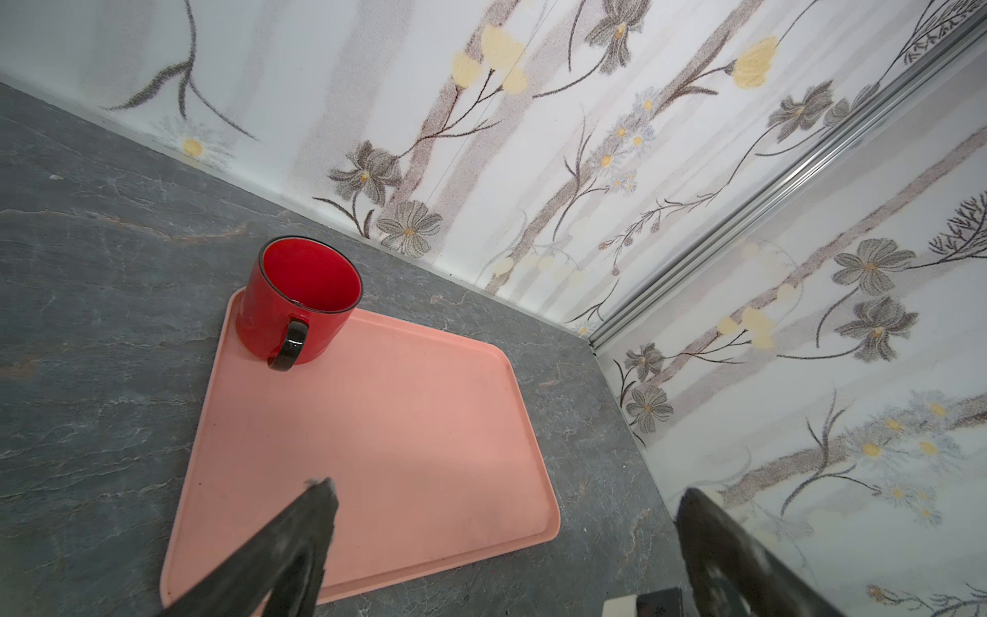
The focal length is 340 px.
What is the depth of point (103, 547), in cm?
20.1
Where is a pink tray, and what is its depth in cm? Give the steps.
Location: (402, 416)
Opposite edges: (194, 446), (557, 505)
Size in the image = √((557 - 194)² + (505 - 446)²) = 368 px
Real size ≈ 38.7 cm
Distance from the camera = focal length · real size / size in the image = 340 · 38.7 / 368 = 35.8 cm
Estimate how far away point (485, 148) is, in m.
0.54
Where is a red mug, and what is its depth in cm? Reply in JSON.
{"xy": [296, 322], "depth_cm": 27.8}
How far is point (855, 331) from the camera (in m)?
0.60
